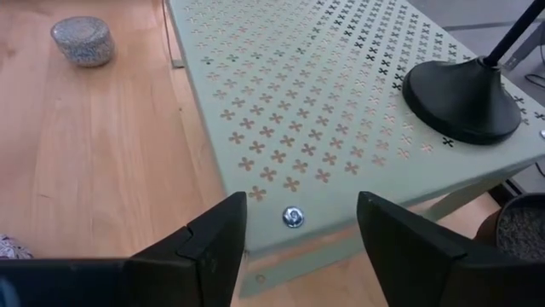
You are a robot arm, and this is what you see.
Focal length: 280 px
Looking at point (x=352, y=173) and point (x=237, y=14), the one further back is point (x=237, y=14).
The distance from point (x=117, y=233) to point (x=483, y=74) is 28.1 centimetres.
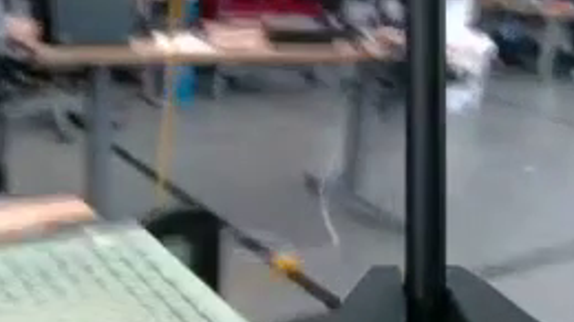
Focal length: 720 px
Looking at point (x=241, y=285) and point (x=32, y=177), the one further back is point (x=32, y=177).
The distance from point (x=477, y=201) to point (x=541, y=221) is 33.5 centimetres.
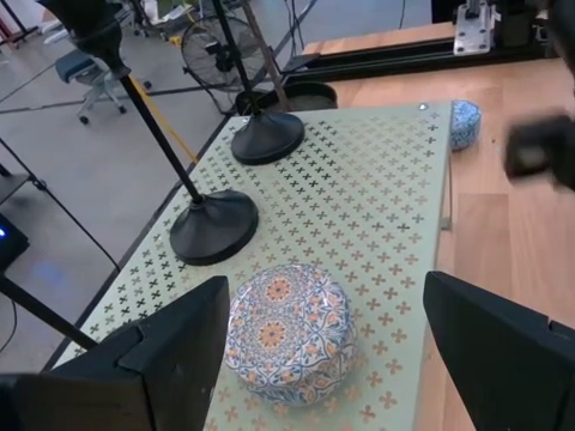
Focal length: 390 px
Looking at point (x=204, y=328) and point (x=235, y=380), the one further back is point (x=235, y=380).
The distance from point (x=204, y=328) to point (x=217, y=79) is 262.6 centimetres.
